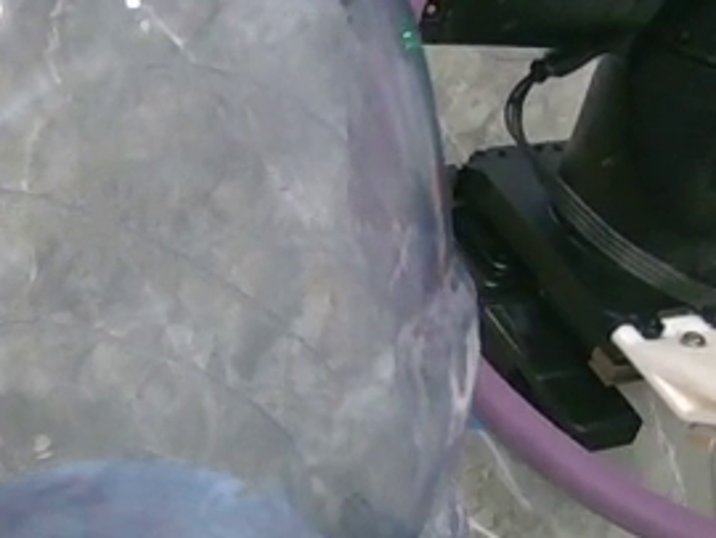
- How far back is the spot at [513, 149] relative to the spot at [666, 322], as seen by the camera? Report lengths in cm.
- Roughly 4.8 cm.
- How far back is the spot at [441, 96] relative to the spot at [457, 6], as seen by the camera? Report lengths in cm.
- Roughly 24.6 cm.
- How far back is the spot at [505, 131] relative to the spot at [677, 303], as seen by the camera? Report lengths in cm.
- Roughly 18.6 cm.
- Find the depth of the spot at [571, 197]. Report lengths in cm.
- About 29.0 cm from the camera.
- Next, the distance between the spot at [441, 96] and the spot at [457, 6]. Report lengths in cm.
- Close to 24.7 cm.
